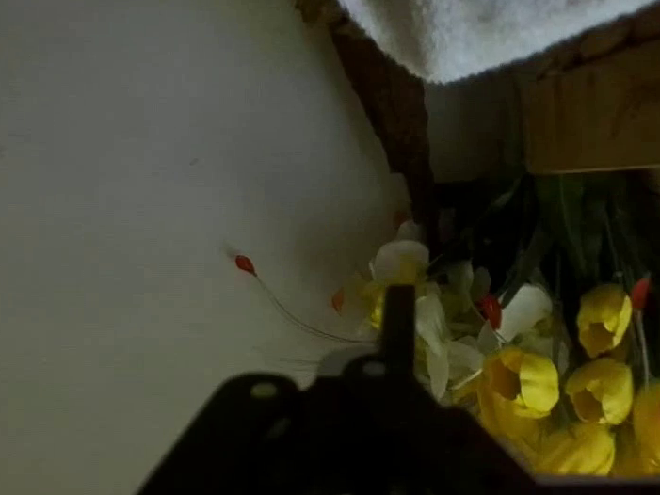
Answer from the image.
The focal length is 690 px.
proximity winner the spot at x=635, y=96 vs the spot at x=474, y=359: spot at x=635, y=96
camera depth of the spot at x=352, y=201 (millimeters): 652
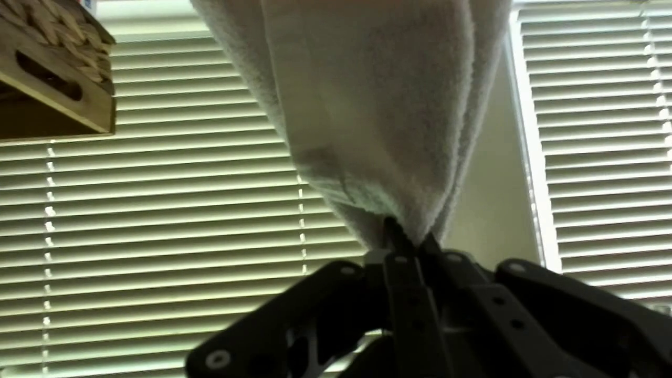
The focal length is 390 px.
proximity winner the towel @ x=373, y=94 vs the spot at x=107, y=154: towel @ x=373, y=94
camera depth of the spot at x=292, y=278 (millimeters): 480
